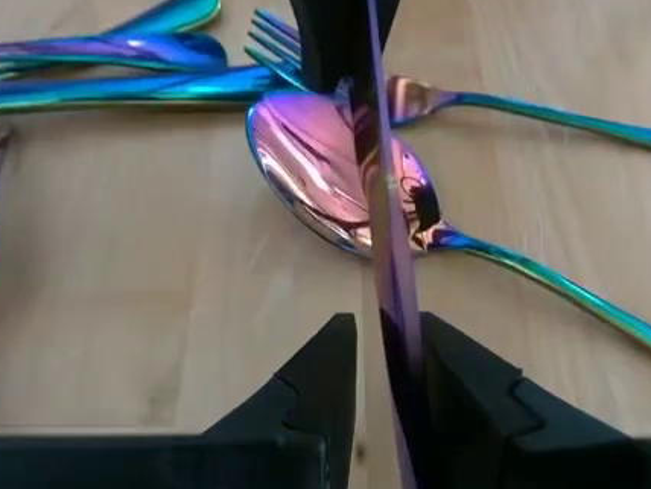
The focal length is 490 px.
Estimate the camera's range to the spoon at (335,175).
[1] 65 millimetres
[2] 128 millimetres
[2]
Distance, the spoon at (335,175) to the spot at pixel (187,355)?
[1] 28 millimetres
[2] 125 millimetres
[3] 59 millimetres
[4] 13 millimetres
[3]
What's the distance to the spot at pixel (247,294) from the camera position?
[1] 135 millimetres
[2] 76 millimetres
[1]
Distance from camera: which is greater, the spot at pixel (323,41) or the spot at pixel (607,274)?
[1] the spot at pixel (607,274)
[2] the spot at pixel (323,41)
[1]
